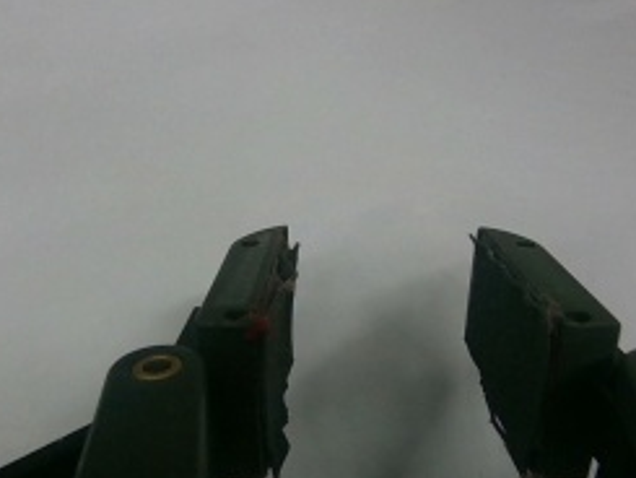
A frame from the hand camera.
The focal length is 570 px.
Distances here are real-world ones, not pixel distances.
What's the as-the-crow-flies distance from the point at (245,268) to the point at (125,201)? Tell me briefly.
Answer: About 7.6 centimetres, straight-line.
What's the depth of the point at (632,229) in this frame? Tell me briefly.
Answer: 13.7 centimetres or so.
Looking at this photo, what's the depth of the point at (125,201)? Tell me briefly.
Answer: Somewhere near 15.0 centimetres.
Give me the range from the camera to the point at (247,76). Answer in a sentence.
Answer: I'd estimate 17.6 centimetres.
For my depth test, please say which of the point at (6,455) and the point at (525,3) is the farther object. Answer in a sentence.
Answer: The point at (525,3) is farther.
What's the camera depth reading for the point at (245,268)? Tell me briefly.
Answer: Roughly 8.6 centimetres from the viewpoint.
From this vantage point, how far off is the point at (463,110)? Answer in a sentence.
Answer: The depth is 16.3 centimetres.
